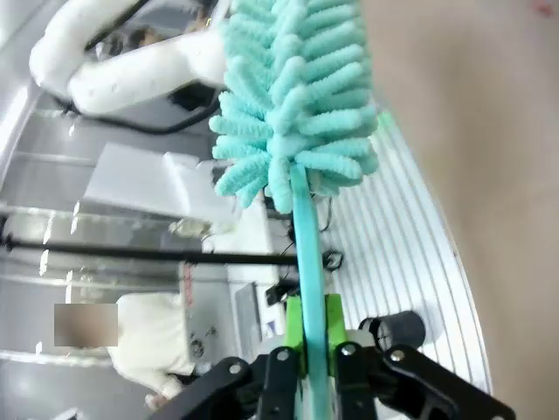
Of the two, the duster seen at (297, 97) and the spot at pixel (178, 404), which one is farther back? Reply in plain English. It would be the duster seen at (297, 97).
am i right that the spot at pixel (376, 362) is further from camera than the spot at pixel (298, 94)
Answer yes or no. No
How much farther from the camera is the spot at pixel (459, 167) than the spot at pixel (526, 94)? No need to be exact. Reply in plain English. by 9 centimetres
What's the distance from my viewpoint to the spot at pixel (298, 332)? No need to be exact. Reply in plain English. Somewhere near 11 centimetres.
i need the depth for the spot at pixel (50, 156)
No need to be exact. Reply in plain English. Somewhere near 229 centimetres.
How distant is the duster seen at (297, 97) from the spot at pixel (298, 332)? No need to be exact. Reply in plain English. It's about 9 centimetres.
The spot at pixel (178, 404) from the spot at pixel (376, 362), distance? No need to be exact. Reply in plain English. Best guess: 6 centimetres.
